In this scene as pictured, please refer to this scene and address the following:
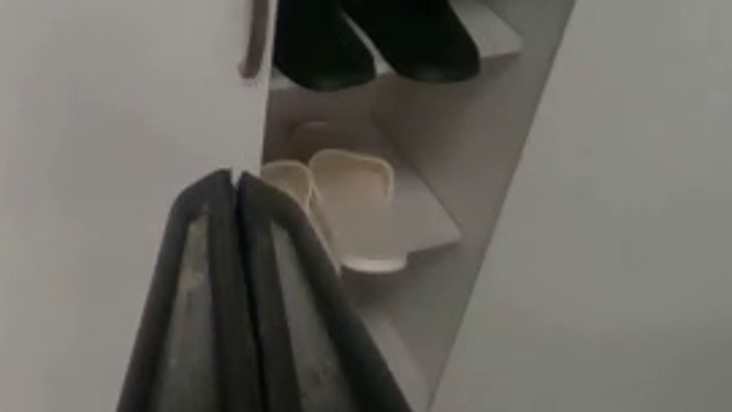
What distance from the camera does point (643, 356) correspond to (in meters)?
0.746

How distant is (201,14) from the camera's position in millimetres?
452

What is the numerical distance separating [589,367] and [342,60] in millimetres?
341

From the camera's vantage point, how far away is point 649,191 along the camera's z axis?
2.176 ft

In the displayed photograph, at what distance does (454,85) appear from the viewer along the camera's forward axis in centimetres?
77.3

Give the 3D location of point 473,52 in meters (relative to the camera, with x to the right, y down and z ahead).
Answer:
(0.068, -0.102, 0.633)

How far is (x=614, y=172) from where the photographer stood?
664 mm

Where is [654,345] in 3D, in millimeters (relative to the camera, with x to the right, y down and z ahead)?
(213, 108, 737)

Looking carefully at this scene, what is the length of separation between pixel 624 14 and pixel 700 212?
15.2 centimetres

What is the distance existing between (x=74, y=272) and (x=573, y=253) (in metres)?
0.378

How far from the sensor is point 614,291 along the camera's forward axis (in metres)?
0.720

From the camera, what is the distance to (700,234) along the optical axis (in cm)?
67.0

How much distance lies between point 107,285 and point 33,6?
206 mm

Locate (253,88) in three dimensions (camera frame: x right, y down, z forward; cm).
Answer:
(-6.4, -6.6, 50.0)

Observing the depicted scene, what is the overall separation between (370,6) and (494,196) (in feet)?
0.607

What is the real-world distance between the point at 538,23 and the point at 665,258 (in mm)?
191

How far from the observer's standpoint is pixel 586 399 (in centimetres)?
79.0

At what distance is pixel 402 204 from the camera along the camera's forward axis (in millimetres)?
819
